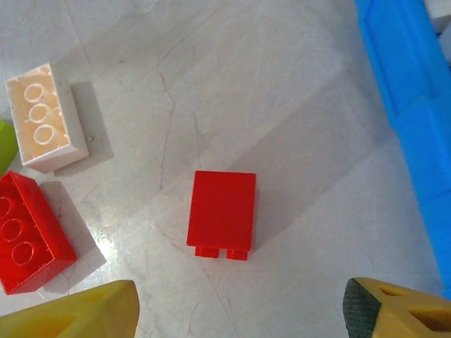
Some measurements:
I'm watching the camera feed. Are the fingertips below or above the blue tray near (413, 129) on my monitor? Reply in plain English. The fingertips appear below the blue tray near (413, 129) in the photo.
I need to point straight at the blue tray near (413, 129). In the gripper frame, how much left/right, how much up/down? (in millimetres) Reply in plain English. The alignment correction needed for the blue tray near (413, 129) in the gripper's own frame is 80mm to the right and 34mm up.
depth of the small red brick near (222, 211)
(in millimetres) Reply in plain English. The camera is 148mm from the small red brick near (222, 211).
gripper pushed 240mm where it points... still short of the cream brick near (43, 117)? no
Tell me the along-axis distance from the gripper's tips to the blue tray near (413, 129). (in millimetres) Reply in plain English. Close to 68mm.
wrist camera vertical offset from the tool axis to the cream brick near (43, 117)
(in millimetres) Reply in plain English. 27mm up in the tool frame.
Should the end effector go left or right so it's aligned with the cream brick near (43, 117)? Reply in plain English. Pretty sure it's left.
